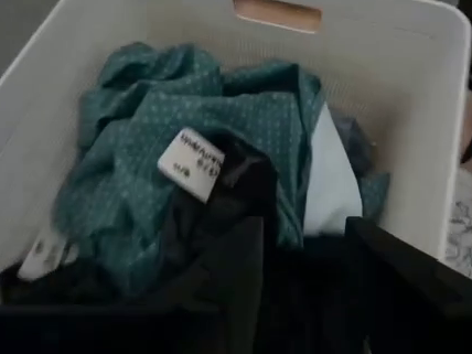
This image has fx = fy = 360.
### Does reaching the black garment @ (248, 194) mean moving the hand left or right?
left

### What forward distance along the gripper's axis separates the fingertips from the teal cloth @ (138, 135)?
163 mm

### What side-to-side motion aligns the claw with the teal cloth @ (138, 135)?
left by 111 mm

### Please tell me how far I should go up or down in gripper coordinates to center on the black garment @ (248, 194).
down by 46 mm

